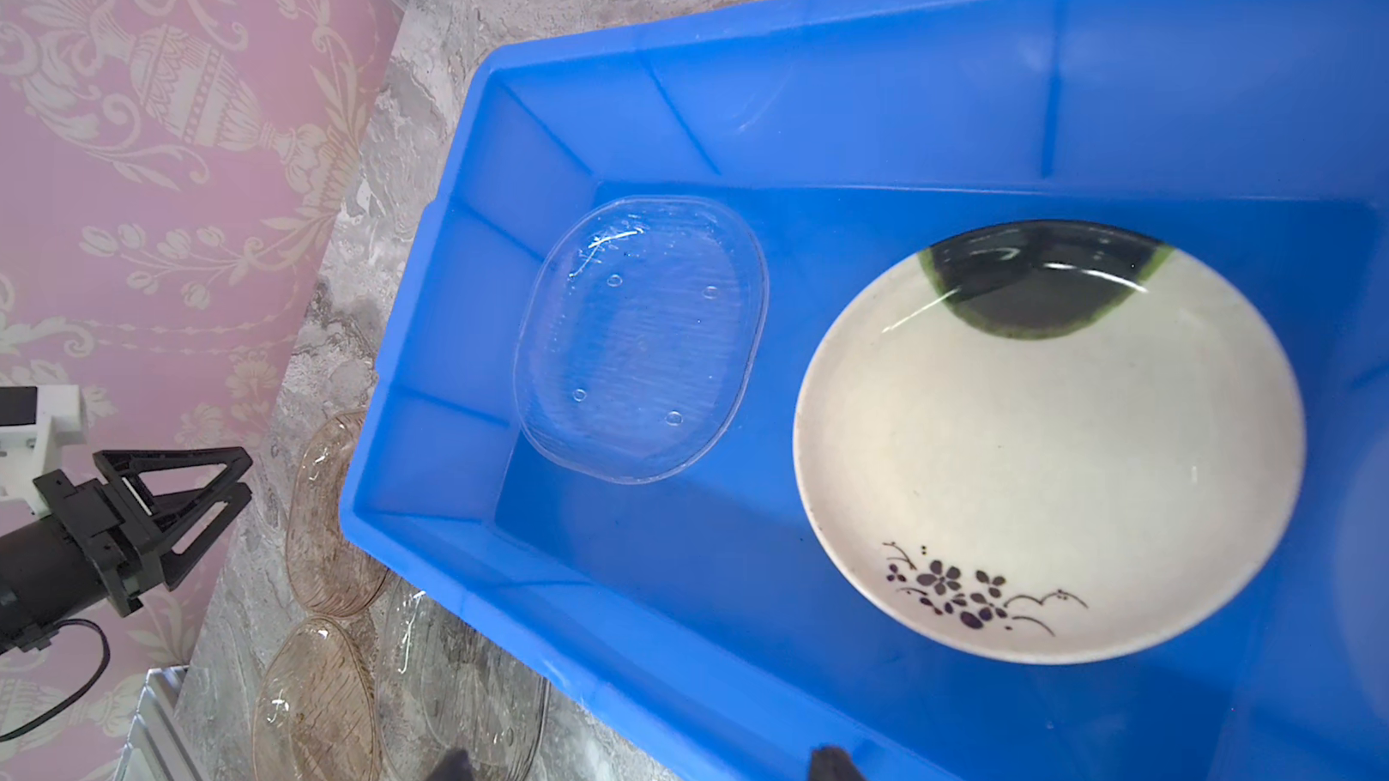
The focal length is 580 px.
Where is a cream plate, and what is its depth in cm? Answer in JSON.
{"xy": [1047, 423], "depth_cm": 21.4}
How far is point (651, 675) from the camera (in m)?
0.22
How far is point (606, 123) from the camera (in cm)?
30.0
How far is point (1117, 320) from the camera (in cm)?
20.7
